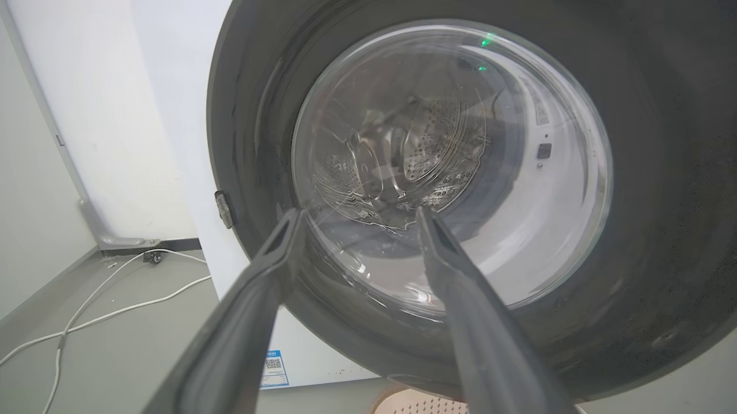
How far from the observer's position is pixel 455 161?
17.25 inches

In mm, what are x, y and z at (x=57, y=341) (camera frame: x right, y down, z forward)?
(-827, 381, 712)

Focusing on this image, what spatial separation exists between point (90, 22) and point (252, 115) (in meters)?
0.860

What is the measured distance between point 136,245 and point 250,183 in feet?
3.236

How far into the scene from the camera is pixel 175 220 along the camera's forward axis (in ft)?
3.392

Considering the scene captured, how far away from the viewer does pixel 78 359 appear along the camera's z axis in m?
0.668

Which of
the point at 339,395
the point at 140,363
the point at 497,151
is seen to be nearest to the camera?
the point at 497,151

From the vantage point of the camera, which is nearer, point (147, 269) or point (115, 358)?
point (115, 358)

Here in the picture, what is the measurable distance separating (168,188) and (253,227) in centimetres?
82.2

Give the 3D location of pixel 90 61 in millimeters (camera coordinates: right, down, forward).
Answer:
(-794, -402, 777)

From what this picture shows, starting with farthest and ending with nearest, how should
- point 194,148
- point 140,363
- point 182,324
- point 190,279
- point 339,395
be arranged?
point 190,279
point 182,324
point 140,363
point 339,395
point 194,148

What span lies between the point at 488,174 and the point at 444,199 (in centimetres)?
7.7

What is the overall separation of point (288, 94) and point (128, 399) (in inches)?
29.24

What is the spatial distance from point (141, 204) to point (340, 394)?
934mm

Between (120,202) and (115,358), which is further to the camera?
(120,202)

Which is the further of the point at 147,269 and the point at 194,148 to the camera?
the point at 147,269

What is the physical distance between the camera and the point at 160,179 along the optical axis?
3.141 feet

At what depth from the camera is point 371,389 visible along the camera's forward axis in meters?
0.574

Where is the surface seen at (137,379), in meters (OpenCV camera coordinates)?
(-0.522, 0.411, 0.624)

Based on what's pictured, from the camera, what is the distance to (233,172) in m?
0.331

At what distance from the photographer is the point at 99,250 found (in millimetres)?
1011

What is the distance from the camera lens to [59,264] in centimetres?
84.8

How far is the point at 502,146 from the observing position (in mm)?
409
